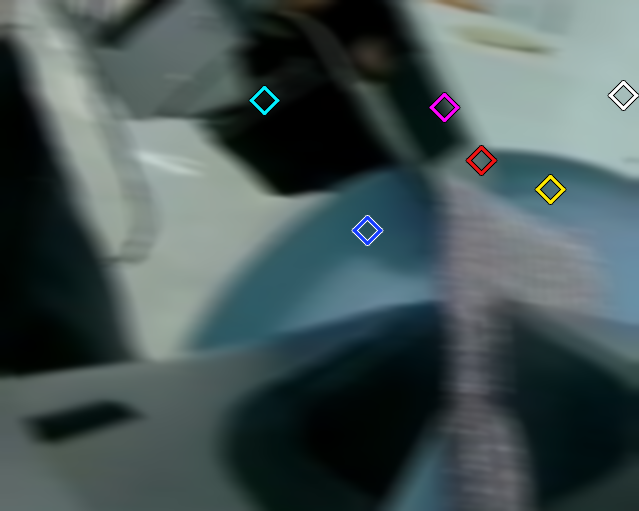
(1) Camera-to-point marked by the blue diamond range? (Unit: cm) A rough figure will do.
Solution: 15 centimetres
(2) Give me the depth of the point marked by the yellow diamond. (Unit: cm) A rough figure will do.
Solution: 14 centimetres
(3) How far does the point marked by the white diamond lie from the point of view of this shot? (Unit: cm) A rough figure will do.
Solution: 44 centimetres
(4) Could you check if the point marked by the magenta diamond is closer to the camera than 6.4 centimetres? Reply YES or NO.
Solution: NO
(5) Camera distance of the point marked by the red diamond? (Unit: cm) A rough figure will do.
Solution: 12 centimetres
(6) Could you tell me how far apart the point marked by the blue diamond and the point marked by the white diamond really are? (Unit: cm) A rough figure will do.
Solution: 63 centimetres
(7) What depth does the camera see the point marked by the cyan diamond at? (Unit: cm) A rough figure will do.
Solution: 16 centimetres
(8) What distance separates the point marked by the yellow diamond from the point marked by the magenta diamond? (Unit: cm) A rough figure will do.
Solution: 7 centimetres
